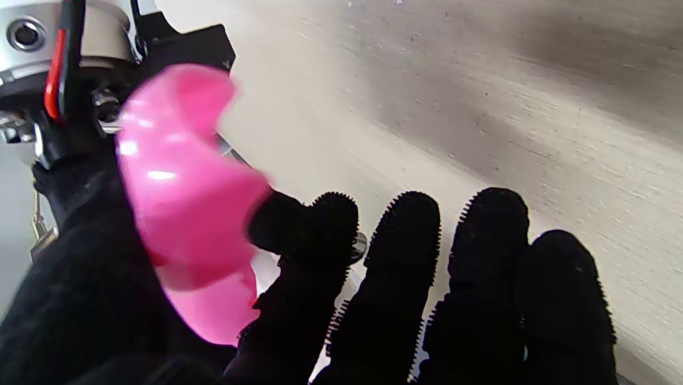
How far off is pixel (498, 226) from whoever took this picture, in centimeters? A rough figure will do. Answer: 12 centimeters.
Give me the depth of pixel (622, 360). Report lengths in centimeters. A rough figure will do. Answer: 25 centimeters.
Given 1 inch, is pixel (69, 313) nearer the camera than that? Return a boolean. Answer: False
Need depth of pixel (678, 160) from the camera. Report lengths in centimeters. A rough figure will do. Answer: 18 centimeters.
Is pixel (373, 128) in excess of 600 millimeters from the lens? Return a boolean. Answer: False
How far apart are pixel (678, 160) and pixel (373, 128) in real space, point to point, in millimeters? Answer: 206 millimeters.
